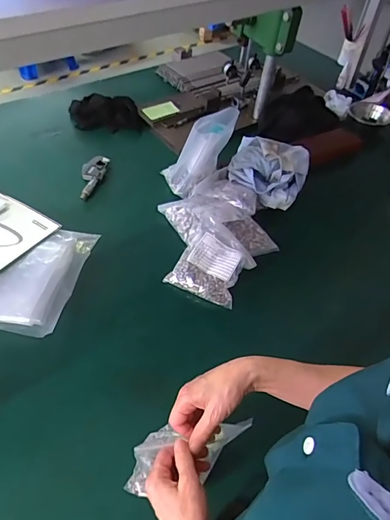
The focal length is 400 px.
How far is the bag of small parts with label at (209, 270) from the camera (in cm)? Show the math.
Opposite edges: (225, 226), (187, 292)
True span across the line of sight ≈ 14.7 cm
Span in the image = √((225 − 187)² + (292 − 226)²) = 76 px
Depth = focal length × true span / span in the image = 400 × 14.7 / 76 = 77.4 cm
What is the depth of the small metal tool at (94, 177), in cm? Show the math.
Opposite edges: (99, 155), (83, 200)
True span across the line of sight ≈ 11.5 cm
Span in the image = √((99 − 83)² + (200 − 155)²) = 48 px
Depth = focal length × true span / span in the image = 400 × 11.5 / 48 = 95.8 cm
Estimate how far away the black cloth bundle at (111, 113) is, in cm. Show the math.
Opposite edges: (70, 118), (146, 123)
True span across the line of sight ≈ 21.8 cm
Span in the image = √((146 − 70)² + (123 − 118)²) = 76 px
Depth = focal length × true span / span in the image = 400 × 21.8 / 76 = 114.7 cm
